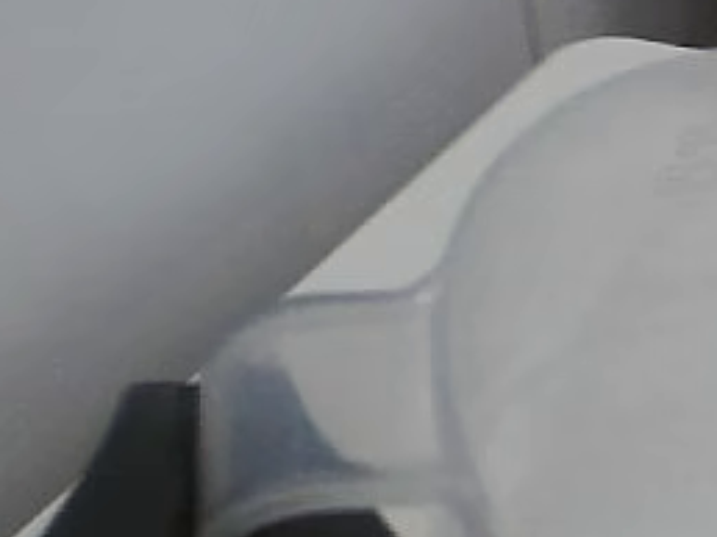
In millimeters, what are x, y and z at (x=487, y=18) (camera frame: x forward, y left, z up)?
(773, -69, 135)

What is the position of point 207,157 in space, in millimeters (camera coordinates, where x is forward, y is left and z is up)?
(624, 66, 49)

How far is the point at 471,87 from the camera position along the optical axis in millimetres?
773

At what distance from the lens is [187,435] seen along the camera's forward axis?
0.353 ft

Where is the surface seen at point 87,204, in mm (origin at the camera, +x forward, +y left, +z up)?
(575, 110, 26)

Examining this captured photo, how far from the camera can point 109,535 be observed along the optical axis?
0.09m

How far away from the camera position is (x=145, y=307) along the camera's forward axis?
614mm

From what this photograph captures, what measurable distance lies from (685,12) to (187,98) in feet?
1.46

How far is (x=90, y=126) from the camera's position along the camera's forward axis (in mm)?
566

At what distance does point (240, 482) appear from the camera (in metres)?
0.10

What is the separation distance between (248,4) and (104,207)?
0.376 feet

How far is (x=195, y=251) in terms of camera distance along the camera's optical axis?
63.2 cm

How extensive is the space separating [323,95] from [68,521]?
0.59 m

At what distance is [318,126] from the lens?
68.0 centimetres

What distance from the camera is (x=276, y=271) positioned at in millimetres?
677
